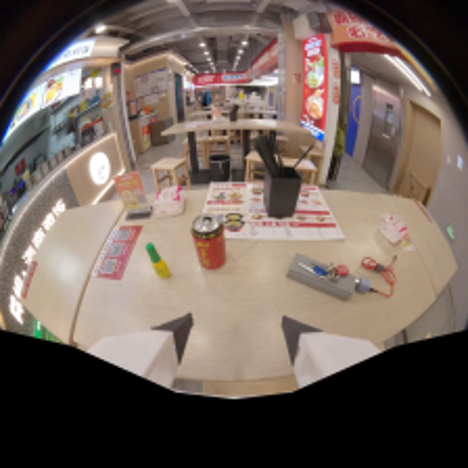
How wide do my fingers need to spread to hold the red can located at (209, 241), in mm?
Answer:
56 millimeters, roughly.
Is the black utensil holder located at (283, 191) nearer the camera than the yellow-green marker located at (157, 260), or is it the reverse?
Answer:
the yellow-green marker
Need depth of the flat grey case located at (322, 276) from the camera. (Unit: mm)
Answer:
334 millimeters.
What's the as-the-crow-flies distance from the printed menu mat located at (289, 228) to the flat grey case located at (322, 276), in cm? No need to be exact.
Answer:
Best guess: 18 centimeters.
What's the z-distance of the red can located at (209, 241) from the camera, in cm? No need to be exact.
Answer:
I'd say 34 centimeters.
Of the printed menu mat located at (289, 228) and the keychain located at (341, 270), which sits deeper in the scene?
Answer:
Probably the printed menu mat.
